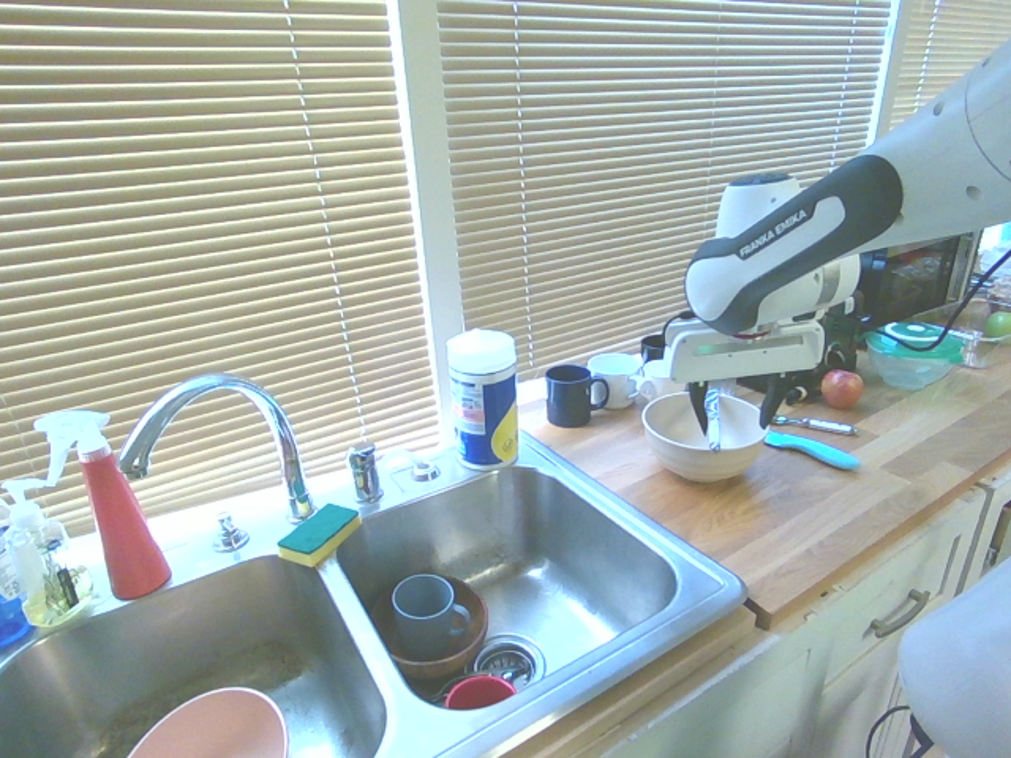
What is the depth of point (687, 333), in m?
0.783
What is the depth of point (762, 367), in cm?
80.8
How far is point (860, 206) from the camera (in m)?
0.464
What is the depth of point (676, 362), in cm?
80.3
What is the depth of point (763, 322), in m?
0.636
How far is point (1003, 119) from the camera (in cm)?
38.6
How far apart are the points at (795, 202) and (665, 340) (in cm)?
30.4
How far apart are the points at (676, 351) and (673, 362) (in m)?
0.016
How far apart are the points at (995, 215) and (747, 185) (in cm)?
27.7
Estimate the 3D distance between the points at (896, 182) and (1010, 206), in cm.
7.0
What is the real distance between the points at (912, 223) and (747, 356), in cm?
35.5
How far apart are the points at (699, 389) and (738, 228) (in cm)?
22.7
